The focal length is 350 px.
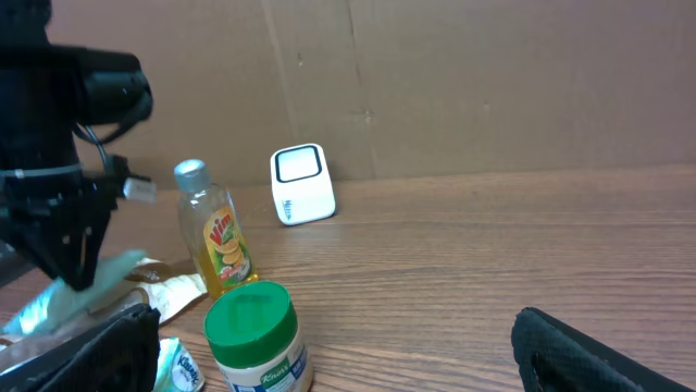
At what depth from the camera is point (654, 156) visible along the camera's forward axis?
19.94 inches

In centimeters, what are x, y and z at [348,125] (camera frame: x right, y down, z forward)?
(0.6, -12.1, 62.5)

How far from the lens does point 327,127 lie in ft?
2.10

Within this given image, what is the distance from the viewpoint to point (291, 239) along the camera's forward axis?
0.51 meters

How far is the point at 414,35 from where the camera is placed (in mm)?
528

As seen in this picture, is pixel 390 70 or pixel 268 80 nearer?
pixel 390 70

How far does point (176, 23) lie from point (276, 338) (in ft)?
2.04

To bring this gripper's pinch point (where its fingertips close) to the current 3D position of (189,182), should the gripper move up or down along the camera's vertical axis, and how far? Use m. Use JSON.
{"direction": "up", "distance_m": 0.047}

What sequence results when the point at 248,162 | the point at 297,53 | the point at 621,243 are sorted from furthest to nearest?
the point at 248,162
the point at 297,53
the point at 621,243

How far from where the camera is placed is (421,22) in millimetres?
518

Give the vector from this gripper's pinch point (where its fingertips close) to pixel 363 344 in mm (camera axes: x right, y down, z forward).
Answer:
(17, 101, 224)

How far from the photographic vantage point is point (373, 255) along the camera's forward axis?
1.443ft

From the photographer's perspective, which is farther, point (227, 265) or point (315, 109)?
point (315, 109)

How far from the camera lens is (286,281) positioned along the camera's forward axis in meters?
0.42

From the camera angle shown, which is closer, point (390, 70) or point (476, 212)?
point (476, 212)

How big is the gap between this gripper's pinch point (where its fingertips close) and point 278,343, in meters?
0.17

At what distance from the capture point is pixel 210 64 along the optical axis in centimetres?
65.2

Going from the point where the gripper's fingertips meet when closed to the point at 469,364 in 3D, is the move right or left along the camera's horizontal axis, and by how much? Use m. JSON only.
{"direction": "right", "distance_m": 0.100}

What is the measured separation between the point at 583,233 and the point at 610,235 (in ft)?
0.08

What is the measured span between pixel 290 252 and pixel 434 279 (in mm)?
199

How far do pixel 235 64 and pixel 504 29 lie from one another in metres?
0.45

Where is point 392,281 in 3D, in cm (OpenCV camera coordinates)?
(5.2, 9.6, 39.1)

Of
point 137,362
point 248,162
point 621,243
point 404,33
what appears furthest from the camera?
point 248,162

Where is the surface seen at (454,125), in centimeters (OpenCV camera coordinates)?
(17.7, -11.1, 57.1)

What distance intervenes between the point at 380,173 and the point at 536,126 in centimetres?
26.3

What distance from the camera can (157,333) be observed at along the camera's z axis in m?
0.10

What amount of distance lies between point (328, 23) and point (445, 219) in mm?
353
